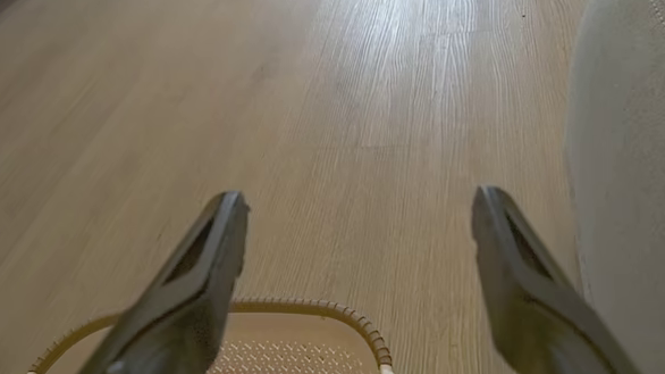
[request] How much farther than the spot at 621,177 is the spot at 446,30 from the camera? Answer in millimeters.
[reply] around 605 millimeters
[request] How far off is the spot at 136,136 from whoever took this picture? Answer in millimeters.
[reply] around 935 millimeters
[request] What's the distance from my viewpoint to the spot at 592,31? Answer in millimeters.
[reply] around 430 millimeters
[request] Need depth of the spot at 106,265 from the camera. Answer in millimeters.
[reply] around 745 millimeters
